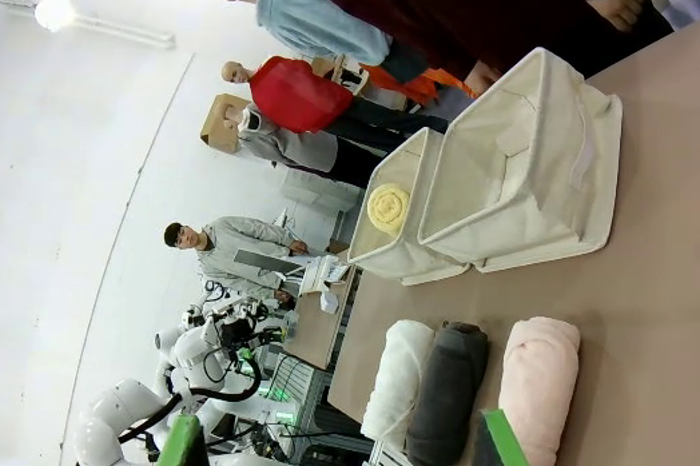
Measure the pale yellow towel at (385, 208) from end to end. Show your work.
Real size: about 8.0 cm
Edge pixels: (381, 230), (392, 183)
Size in pixels = sqrt((392 - 381)^2 + (230 - 183)^2) = 48 px
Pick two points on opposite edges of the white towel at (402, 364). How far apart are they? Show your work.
Real size: about 20.8 cm
Edge pixels: (380, 442), (415, 321)
Size in pixels = sqrt((415 - 380)^2 + (442 - 321)^2) = 126 px
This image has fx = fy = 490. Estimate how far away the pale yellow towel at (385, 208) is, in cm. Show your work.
Depth = focal length * real size / size in pixels = 490 * 8.0 / 48 = 81.7 cm
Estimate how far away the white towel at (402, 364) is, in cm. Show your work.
Depth = focal length * real size / size in pixels = 490 * 20.8 / 126 = 80.9 cm
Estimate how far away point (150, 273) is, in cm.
436.9
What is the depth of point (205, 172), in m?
4.519
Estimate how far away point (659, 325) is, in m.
0.395
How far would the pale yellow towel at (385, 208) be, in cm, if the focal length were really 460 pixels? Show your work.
Depth = focal length * real size / size in pixels = 460 * 8.0 / 48 = 76.7 cm
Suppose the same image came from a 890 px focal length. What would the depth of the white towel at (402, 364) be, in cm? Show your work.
Depth = focal length * real size / size in pixels = 890 * 20.8 / 126 = 146.9 cm
